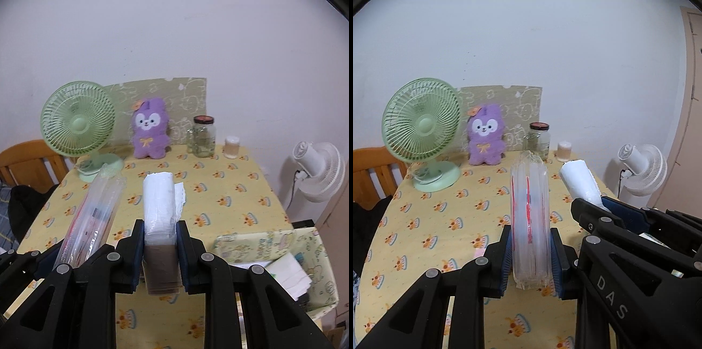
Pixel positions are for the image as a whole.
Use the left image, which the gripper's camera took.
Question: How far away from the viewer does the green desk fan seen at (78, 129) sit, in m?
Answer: 0.351 meters

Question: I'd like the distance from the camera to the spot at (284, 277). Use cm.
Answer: 17.7 centimeters

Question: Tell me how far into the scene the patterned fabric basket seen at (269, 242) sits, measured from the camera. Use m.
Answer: 0.209 meters

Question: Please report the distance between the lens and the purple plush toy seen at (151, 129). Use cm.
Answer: 54.9 centimeters

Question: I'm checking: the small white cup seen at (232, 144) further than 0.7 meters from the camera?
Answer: nope

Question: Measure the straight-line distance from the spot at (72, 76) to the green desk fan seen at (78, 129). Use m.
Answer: 0.369 meters

